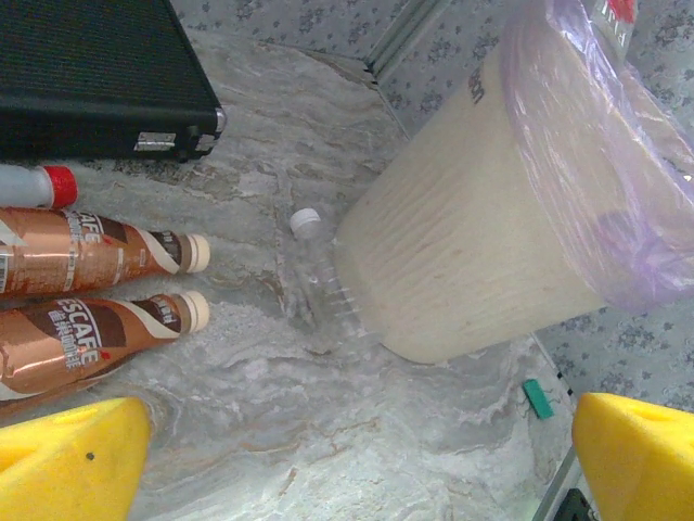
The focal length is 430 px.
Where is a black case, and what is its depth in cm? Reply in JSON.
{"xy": [104, 80], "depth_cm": 33.2}
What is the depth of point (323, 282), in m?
0.456
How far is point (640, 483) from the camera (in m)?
0.072
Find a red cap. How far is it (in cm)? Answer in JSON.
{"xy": [63, 181], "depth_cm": 31.1}
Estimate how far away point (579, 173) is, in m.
0.262
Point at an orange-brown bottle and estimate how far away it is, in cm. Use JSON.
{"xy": [56, 252], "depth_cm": 25.9}
